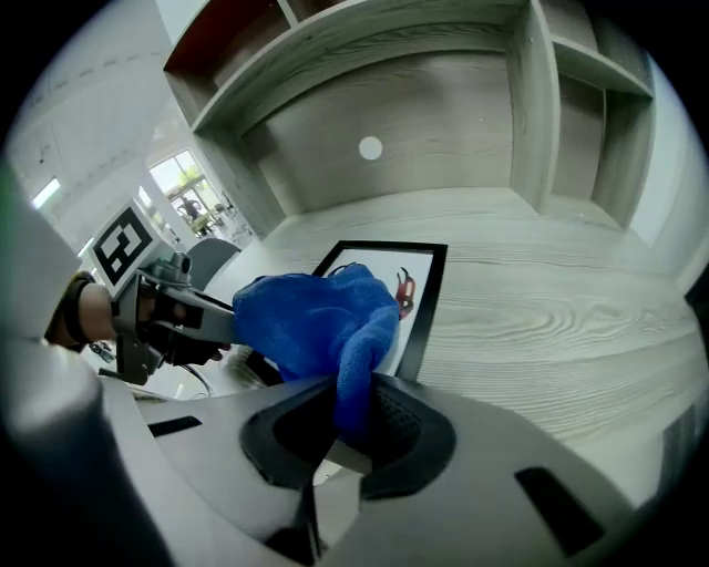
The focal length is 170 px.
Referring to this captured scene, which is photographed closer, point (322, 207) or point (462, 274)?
point (462, 274)

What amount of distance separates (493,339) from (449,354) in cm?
4.1

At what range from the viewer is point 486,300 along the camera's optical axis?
0.434 ft

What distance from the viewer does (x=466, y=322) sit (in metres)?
0.127

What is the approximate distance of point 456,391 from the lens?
96 millimetres

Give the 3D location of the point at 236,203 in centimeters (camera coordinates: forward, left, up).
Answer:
(33.7, 28.9, 20.6)

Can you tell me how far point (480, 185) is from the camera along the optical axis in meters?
0.279

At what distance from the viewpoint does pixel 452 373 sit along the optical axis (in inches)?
4.15

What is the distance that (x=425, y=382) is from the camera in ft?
0.354

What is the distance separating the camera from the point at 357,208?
358mm

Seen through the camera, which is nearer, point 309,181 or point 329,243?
point 329,243

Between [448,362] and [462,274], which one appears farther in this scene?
[462,274]

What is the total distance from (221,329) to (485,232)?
12.95 inches

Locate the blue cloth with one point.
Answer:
[315, 315]

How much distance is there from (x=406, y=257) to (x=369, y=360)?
0.134 metres

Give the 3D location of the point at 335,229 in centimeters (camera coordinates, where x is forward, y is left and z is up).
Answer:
(31.8, 3.7, 11.2)

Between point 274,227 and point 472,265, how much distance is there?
499 millimetres

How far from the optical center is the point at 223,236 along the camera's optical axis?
106.25 inches
